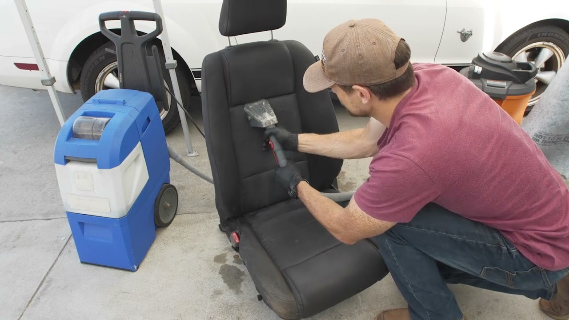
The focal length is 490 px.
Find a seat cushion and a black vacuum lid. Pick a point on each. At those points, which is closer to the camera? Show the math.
Seat cushion: pixel (303, 261), depth ≈ 148.6 cm
Black vacuum lid: pixel (501, 75), depth ≈ 223.2 cm
Compare the depths: 148.6 < 223.2
Answer: seat cushion
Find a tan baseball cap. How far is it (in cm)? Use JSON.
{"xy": [355, 56], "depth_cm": 121.2}
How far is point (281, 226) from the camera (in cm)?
164.5
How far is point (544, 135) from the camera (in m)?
2.117
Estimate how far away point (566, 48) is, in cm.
257.5
